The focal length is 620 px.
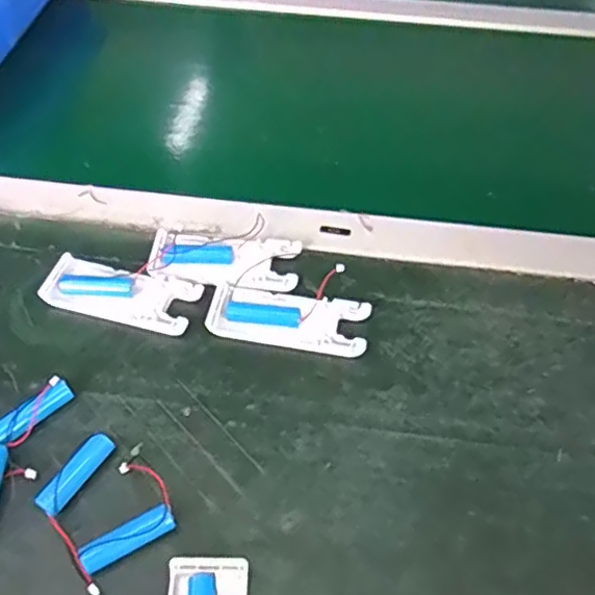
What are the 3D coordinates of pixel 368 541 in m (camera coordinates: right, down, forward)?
(0.039, 0.133, 0.339)

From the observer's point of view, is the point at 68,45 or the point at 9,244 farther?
the point at 68,45

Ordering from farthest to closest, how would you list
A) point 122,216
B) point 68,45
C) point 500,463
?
point 68,45 > point 122,216 > point 500,463

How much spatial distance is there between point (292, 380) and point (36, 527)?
16.7 cm

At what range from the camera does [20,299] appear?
429 mm

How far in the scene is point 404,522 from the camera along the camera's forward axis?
0.345 metres

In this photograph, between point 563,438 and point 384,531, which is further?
point 563,438

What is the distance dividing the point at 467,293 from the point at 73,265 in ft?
0.917

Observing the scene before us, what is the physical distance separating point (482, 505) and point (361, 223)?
22.3 cm

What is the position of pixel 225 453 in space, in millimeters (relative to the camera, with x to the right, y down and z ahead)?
(-43, 92, 368)

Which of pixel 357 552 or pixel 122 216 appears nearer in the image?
pixel 357 552

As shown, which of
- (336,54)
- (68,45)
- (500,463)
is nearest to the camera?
(500,463)

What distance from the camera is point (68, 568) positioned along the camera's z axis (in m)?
0.324

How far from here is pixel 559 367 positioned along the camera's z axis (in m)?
0.407

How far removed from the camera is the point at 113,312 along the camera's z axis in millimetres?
424

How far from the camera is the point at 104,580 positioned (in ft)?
1.047

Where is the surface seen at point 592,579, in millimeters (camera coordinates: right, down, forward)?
(155, 148, 328)

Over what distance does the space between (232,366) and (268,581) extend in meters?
0.132

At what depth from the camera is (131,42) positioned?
704 millimetres

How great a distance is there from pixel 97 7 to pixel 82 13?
0.054 feet

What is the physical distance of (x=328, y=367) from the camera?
40.5 centimetres

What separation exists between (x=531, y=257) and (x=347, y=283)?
0.456 feet

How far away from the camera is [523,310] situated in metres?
0.435
